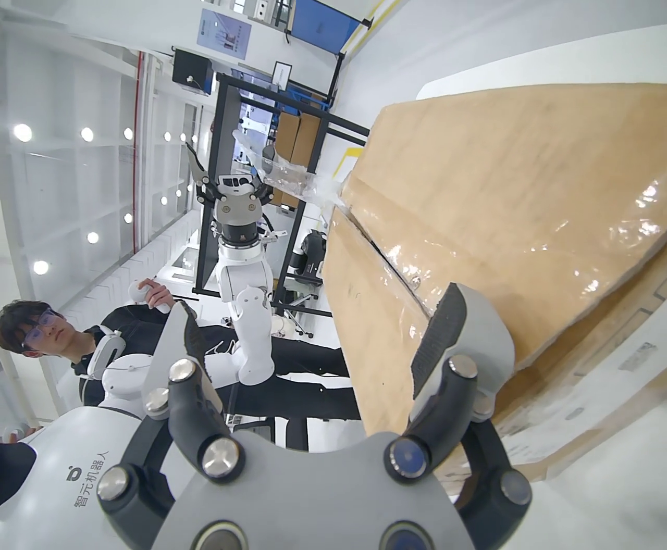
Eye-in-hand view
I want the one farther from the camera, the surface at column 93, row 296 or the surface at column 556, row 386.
It's the surface at column 93, row 296.
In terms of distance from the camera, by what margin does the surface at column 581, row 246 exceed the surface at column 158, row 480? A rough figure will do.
Depth difference is 0.02 m.
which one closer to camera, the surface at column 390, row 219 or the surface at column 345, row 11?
The surface at column 390, row 219.
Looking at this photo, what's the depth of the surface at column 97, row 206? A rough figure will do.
3.91 m, roughly.
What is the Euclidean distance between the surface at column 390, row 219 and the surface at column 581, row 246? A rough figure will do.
Around 0.15 m.
